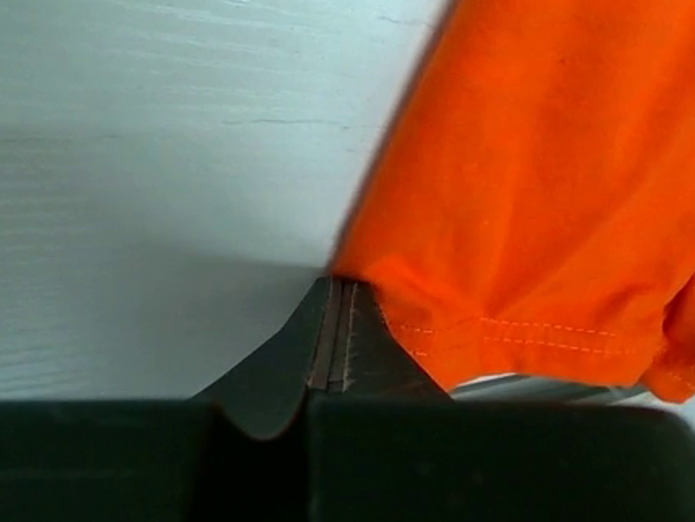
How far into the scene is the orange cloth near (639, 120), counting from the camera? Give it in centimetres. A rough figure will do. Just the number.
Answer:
14
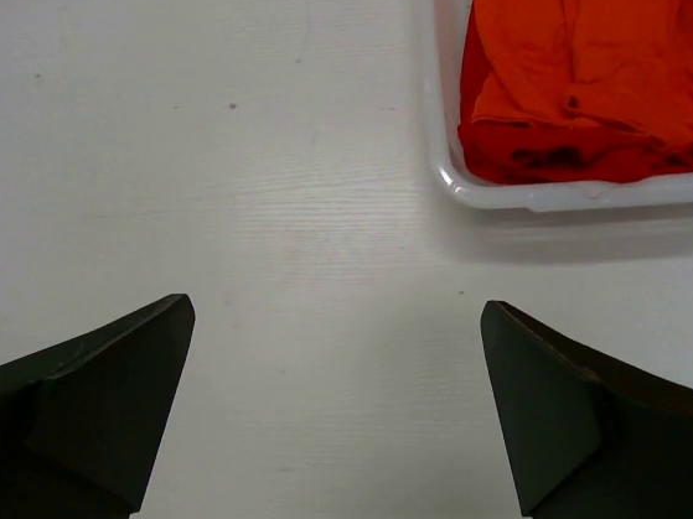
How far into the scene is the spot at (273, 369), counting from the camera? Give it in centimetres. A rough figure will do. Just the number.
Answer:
42
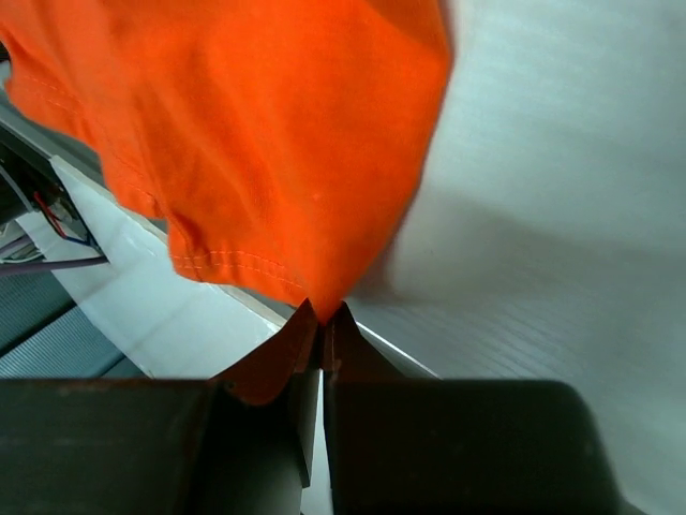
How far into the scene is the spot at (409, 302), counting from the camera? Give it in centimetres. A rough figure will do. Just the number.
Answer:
13
